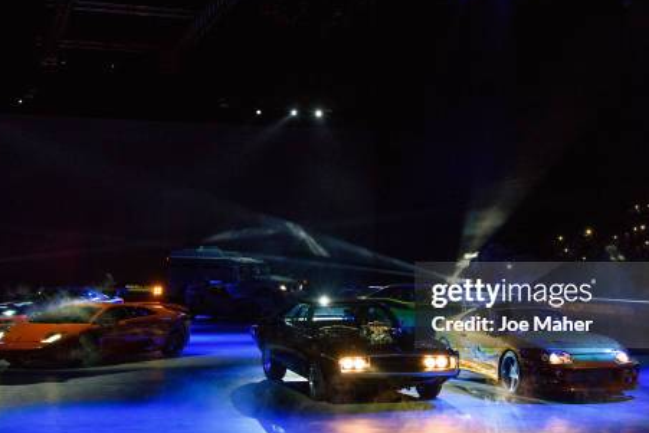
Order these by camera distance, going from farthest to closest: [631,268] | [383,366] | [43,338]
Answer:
[631,268] > [43,338] > [383,366]

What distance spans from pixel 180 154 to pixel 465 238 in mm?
11579

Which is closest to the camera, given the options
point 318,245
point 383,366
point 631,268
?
point 383,366

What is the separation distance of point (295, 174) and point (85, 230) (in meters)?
8.51

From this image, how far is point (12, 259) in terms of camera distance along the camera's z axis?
105 ft

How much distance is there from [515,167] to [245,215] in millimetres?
10867

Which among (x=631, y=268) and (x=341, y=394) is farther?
(x=631, y=268)

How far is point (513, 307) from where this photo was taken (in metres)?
13.1

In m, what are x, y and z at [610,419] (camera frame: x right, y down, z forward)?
(3.51, 2.48, 10.16)

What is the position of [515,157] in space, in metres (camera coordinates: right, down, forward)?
(6.63, -2.04, 28.66)

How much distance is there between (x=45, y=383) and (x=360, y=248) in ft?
75.0

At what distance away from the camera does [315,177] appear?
33.9 metres

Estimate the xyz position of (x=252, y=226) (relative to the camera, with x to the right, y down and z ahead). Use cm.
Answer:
(-289, 40, 3339)

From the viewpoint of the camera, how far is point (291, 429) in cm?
929

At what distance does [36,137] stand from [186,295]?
27.1 ft

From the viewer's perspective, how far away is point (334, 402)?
36.2ft

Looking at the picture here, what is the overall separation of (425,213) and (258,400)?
2223 centimetres

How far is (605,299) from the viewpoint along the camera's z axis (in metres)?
27.1

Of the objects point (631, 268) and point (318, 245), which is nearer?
point (631, 268)

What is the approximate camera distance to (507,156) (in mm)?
28662

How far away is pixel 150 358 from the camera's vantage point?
647 inches

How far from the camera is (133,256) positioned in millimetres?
32841

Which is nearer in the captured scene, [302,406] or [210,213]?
[302,406]
